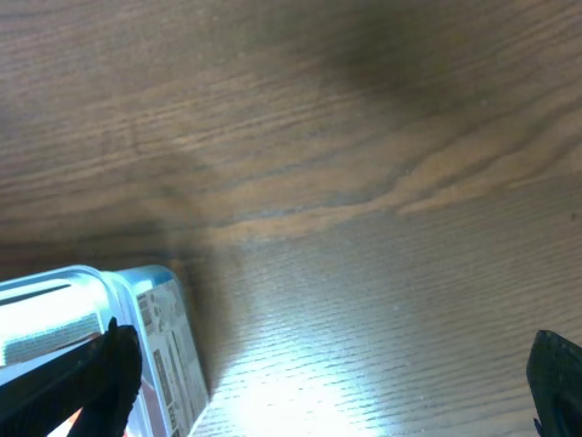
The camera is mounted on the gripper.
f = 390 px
The fingertips would draw level with the container seen at <28, 315> after a forward move of 10.2 cm.
The left-right offset of the container seen at <28, 315> with respect to the end effector is 17.1 cm left.
